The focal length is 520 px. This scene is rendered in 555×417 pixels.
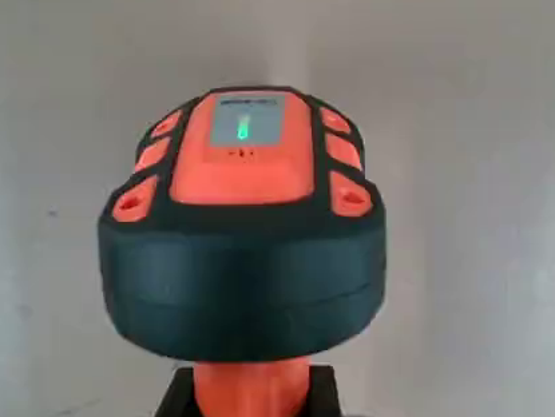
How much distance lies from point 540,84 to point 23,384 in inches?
11.74

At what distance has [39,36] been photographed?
23.9 centimetres

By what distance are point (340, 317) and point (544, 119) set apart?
16.7 centimetres

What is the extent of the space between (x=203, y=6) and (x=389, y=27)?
83 millimetres

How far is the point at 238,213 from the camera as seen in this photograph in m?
0.115

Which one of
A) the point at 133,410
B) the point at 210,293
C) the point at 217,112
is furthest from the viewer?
the point at 133,410

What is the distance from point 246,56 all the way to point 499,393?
0.206m

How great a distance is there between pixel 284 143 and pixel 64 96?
5.94 inches

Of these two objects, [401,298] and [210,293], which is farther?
[401,298]

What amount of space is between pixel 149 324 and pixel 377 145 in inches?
6.01

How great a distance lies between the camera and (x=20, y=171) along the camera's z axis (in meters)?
0.253

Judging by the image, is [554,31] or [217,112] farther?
[554,31]

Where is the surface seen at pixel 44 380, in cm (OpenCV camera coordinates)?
(-12.4, 9.2, 27.7)

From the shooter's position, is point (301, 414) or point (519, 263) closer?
point (301, 414)

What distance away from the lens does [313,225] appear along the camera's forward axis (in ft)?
0.367

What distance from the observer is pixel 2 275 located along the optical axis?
0.266m

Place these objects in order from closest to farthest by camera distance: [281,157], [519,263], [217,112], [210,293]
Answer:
1. [210,293]
2. [281,157]
3. [217,112]
4. [519,263]

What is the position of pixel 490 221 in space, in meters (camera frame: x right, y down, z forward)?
(0.099, 0.006, 0.240)

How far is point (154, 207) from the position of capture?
0.120 m

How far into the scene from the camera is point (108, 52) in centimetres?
23.7

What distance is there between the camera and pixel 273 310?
0.111m

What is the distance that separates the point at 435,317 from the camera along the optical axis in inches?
9.92

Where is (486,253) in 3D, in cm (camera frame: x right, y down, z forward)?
(9.9, 2.1, 24.3)
